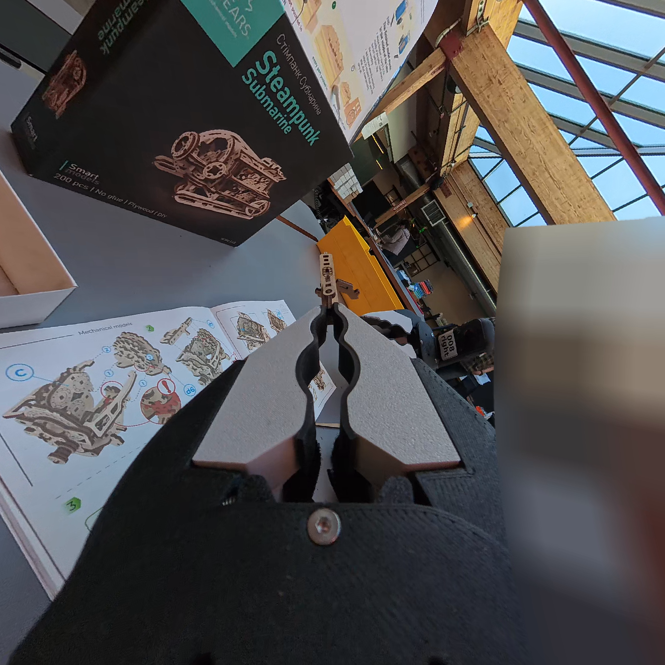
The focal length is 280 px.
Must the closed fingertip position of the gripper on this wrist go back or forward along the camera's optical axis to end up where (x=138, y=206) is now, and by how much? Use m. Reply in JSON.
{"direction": "forward", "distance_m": 0.069}

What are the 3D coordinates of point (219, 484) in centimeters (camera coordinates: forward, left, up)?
(6.0, 2.4, -3.3)

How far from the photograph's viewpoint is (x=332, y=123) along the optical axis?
0.767 feet

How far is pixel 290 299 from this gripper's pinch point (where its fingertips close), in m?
0.264

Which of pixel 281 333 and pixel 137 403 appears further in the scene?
pixel 137 403

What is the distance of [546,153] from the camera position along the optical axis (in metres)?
3.729

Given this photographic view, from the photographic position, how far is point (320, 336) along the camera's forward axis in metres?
0.131

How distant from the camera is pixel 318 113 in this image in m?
0.219

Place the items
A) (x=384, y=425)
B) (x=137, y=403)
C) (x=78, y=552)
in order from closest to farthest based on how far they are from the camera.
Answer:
(x=384, y=425)
(x=78, y=552)
(x=137, y=403)

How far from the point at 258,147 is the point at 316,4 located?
22.4 cm

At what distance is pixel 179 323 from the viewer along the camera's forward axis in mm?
196

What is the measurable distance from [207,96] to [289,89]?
0.055 meters

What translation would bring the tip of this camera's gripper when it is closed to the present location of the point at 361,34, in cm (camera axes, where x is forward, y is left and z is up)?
(21.6, -3.9, 38.0)

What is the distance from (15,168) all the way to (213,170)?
11.3 cm

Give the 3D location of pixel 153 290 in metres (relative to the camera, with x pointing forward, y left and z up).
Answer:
(0.203, 0.130, 0.031)

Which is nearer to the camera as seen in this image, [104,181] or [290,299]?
[104,181]

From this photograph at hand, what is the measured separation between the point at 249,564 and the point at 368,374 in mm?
56

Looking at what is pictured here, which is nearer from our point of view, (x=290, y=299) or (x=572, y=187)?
(x=290, y=299)

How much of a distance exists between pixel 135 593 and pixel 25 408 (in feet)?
0.385

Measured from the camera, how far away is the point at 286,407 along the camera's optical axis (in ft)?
0.257

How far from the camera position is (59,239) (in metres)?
0.162

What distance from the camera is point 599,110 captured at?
3.542 meters

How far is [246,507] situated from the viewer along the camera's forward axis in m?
0.053

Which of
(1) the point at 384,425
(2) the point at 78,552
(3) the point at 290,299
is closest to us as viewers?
(1) the point at 384,425

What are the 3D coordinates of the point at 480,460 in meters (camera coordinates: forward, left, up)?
(0.065, -0.034, -0.030)

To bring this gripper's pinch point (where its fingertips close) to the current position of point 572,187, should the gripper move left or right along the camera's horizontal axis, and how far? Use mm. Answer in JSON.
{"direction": "right", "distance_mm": 3174}

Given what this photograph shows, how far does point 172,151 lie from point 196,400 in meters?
0.196
